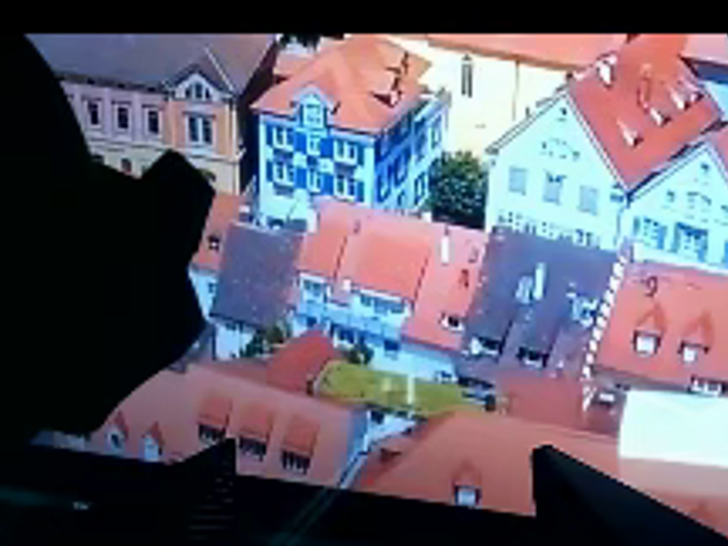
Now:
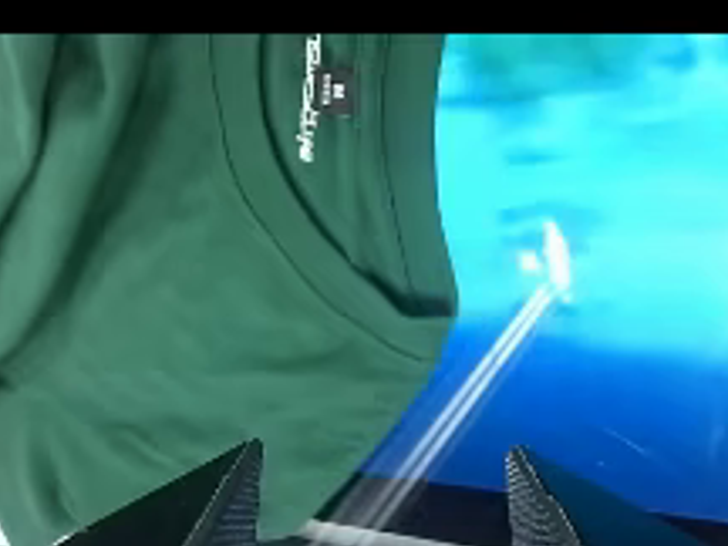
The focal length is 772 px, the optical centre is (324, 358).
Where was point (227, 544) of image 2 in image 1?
on the gripper
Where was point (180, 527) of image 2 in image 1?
on the gripper
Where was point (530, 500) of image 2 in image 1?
on the gripper
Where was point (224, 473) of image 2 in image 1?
on the gripper
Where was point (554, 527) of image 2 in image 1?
on the gripper
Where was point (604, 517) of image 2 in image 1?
on the gripper
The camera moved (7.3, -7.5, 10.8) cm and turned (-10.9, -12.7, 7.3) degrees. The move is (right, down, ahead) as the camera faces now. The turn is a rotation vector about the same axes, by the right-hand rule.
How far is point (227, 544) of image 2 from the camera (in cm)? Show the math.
Match in image 1: it moves with the camera, so can't triangulate
Depth by eye ≈ 15.5 cm
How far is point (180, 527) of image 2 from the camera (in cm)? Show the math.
Match in image 1: it moves with the camera, so can't triangulate
Depth by eye ≈ 12.7 cm
